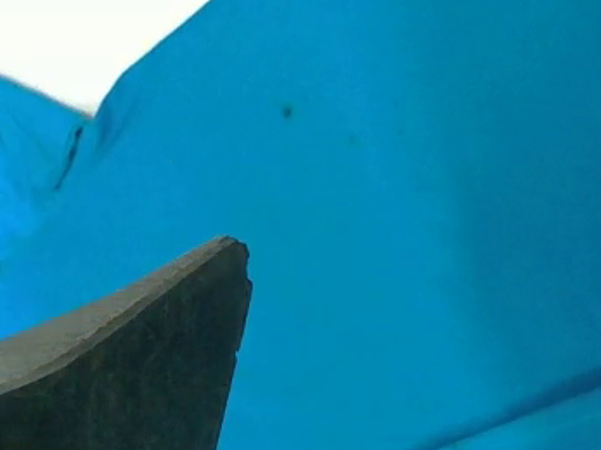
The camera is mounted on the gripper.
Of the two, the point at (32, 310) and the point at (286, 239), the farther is the point at (32, 310).
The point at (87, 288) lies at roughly 50.7 centimetres from the camera.
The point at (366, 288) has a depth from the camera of 35.2 centimetres.
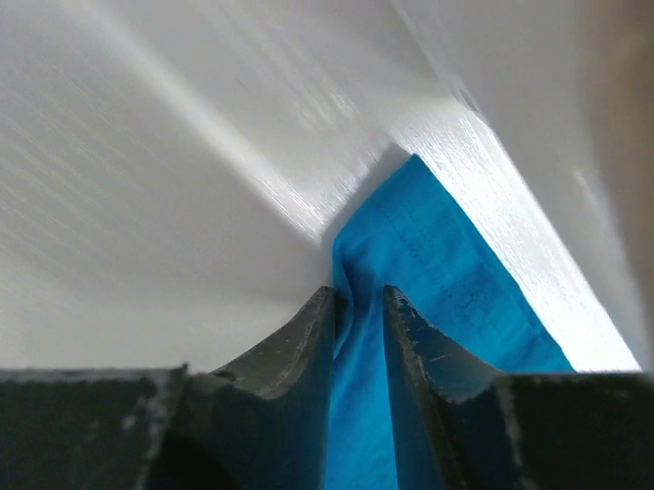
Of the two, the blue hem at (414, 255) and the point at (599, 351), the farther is the point at (599, 351).
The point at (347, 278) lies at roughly 15.4 centimetres from the camera.
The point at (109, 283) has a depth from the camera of 13.8 centimetres.
